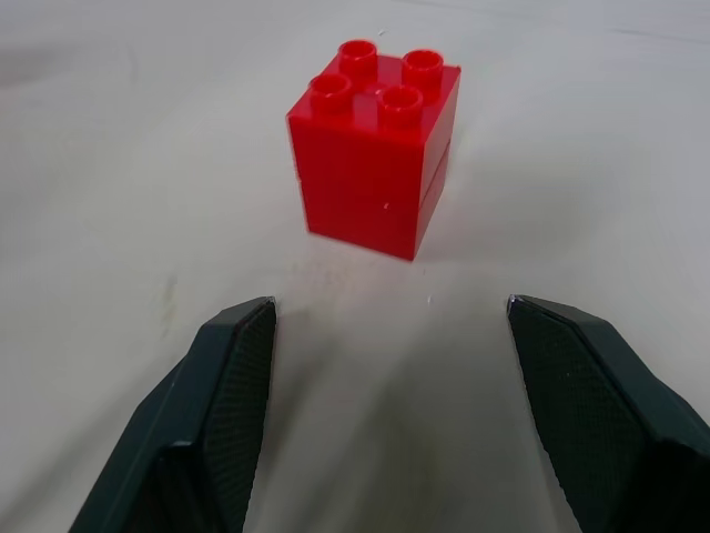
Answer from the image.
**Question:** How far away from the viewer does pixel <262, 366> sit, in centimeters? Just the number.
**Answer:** 9

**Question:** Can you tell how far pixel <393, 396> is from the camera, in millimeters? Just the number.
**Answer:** 93

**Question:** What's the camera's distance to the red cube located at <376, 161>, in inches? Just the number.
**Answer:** 4

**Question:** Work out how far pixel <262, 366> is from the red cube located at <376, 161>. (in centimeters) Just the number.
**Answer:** 5

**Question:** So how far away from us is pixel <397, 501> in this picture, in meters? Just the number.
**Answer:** 0.08

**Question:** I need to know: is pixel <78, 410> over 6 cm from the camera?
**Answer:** yes

